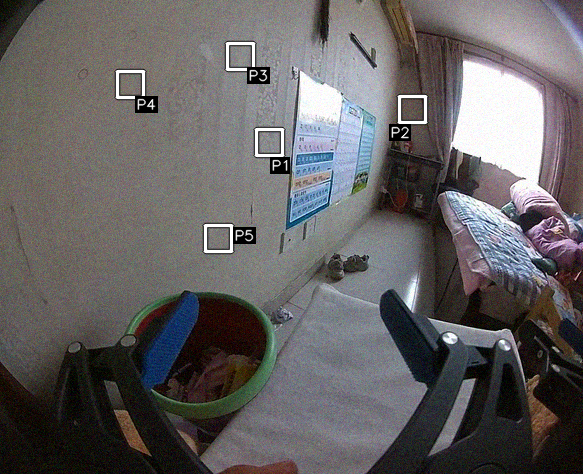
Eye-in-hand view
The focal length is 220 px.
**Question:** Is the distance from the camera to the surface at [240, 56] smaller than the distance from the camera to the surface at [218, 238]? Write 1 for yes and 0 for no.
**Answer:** 1

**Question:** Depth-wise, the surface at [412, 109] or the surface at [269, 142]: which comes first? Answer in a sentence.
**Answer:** Checking the surface at [412, 109] against the surface at [269, 142], the one with less depth is the surface at [269, 142].

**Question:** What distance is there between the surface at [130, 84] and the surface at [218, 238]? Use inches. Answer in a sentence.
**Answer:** The surface at [218, 238] lies at a distance from the surface at [130, 84] of about 16.9 inches.

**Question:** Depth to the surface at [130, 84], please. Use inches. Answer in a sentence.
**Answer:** From where the picture was taken, the surface at [130, 84] is about 9.8 inches away.

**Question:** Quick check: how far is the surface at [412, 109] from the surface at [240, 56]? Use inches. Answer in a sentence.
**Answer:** The vector from the surface at [412, 109] to the surface at [240, 56] has a length of 102.7 inches.

